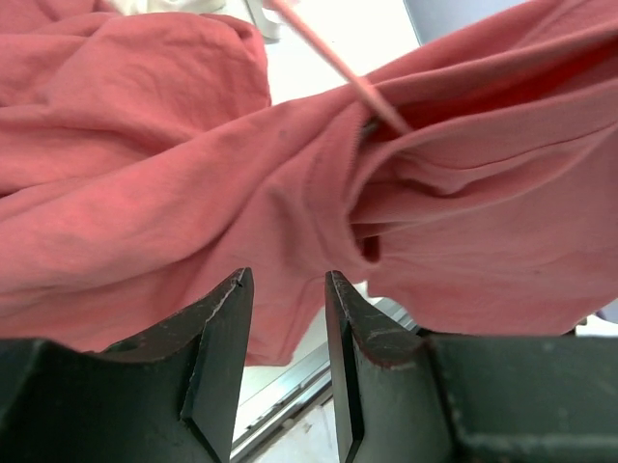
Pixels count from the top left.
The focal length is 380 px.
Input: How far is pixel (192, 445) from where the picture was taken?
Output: 7.7 cm
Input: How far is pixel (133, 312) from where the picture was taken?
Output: 24.0 cm
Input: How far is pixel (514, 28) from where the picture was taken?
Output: 12.2 cm
